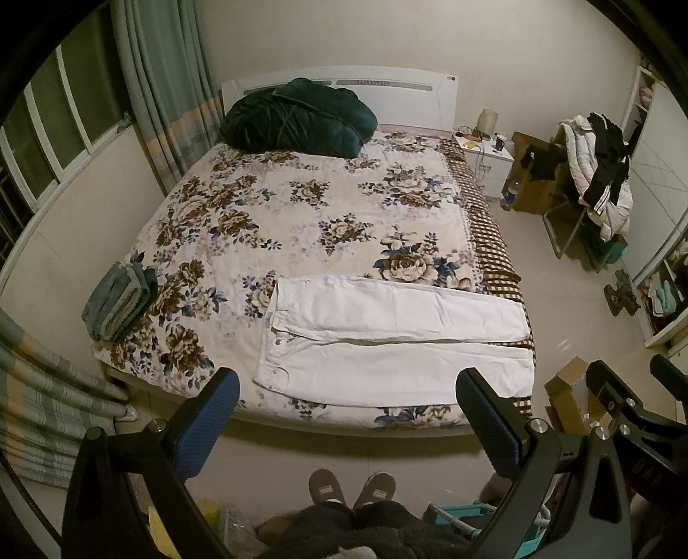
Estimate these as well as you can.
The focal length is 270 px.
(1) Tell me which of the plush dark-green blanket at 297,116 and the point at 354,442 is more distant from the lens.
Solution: The plush dark-green blanket at 297,116.
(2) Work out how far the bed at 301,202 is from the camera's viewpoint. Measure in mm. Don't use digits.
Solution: One thousand seven millimetres.
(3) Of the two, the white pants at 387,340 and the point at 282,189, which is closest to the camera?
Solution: The white pants at 387,340.
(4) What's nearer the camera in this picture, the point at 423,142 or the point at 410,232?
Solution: The point at 410,232.
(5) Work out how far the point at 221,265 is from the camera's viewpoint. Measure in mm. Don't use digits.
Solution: Eight hundred thirty-seven millimetres.
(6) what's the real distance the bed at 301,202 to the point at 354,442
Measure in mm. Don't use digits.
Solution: Nine hundred fifty-eight millimetres.
